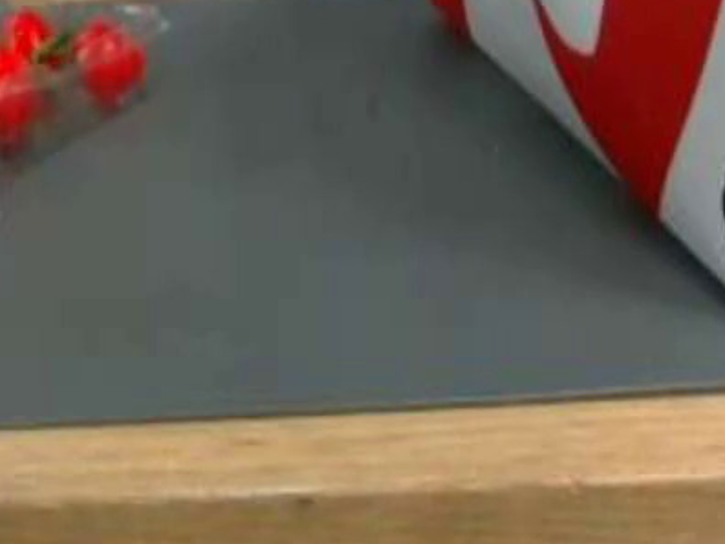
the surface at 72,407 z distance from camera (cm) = 23.7
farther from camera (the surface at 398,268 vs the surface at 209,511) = surface at 398,268
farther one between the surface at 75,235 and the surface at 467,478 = surface at 75,235
